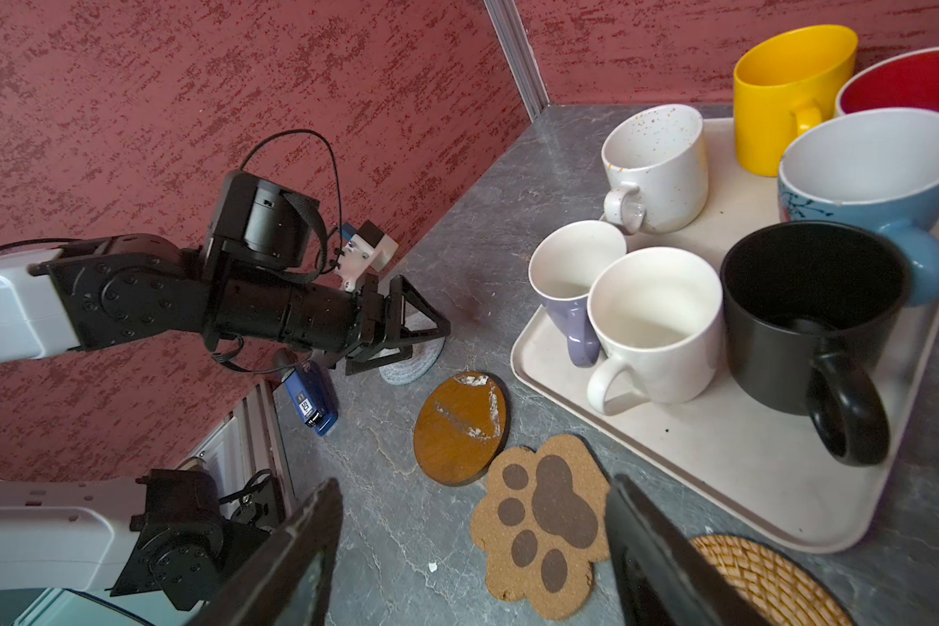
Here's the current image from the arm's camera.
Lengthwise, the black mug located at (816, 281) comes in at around 0.119m.
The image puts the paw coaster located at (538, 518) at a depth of 0.293m.
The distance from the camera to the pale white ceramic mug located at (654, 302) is 0.298m.
